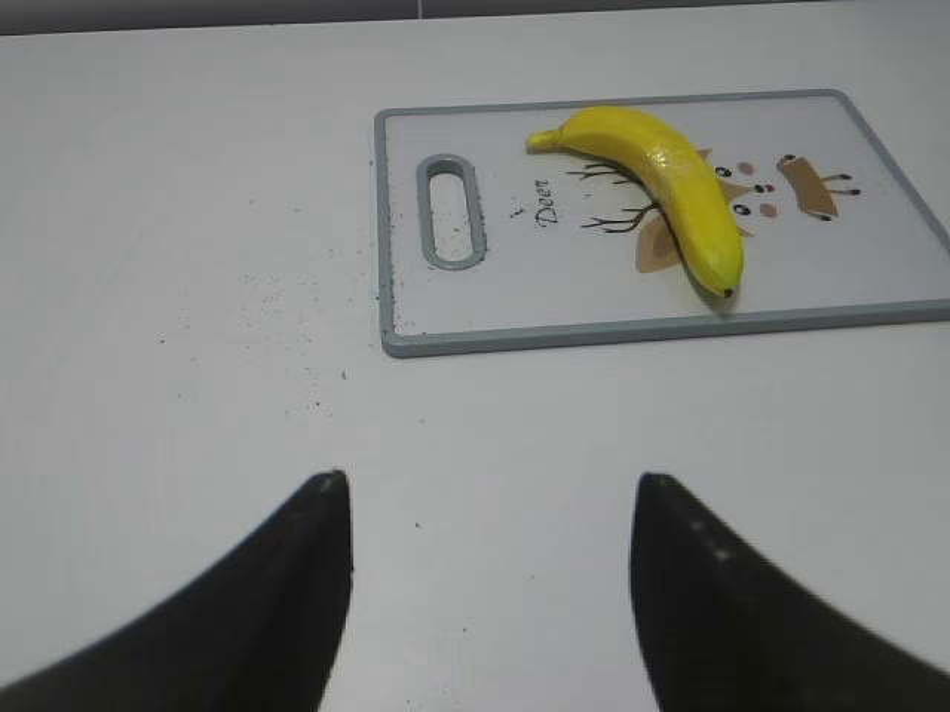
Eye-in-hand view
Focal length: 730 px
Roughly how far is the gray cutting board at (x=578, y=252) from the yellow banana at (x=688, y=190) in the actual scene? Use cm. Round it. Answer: 8
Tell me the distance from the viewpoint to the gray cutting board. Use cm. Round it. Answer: 46
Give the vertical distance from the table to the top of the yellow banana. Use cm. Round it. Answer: 4
